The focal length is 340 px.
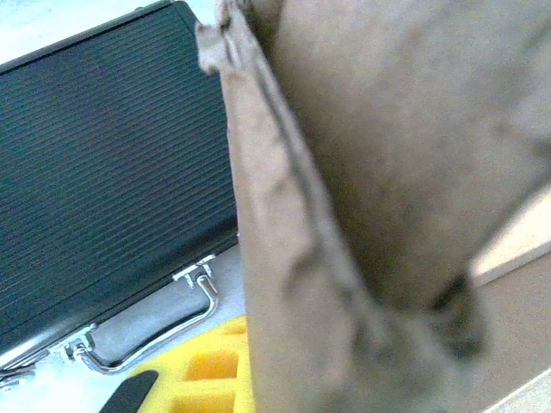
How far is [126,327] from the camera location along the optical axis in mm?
261

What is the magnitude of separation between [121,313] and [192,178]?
0.412ft

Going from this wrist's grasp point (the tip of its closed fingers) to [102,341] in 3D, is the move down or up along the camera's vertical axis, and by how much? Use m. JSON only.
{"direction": "down", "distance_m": 0.067}

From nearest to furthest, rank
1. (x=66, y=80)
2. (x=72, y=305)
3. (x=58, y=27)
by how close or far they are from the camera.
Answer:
(x=72, y=305) < (x=66, y=80) < (x=58, y=27)

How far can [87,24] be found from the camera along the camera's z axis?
1.142ft

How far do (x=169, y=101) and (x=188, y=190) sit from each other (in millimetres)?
72

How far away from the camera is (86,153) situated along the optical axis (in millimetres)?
232

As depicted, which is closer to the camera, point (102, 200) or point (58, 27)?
point (102, 200)

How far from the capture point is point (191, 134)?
9.47 inches

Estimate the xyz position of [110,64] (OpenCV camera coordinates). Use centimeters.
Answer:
(-12.2, -10.9, 25.5)

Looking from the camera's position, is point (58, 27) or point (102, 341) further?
point (58, 27)

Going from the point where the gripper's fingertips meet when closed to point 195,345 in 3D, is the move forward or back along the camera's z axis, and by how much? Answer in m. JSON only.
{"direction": "back", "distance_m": 0.019}

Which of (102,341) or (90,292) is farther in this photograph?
(102,341)

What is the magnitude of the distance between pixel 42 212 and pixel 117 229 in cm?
5.1

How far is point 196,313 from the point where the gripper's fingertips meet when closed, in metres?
0.19

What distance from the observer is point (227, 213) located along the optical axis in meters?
0.23

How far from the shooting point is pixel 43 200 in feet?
0.73

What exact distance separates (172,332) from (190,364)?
0.21m

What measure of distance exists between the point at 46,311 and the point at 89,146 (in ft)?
0.36

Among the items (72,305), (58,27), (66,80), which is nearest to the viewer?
(72,305)

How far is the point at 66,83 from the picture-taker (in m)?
0.25

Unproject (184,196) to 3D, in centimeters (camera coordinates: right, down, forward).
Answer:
(-5.8, -0.7, 22.7)

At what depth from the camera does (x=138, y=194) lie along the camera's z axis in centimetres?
22.6

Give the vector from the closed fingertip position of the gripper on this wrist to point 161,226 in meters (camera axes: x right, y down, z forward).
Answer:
(-0.072, -0.023, 0.128)

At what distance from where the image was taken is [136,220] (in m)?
0.22

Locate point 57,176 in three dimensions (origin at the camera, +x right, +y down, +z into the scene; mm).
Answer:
(-144, -21, 226)

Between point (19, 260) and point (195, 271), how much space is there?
0.11 metres
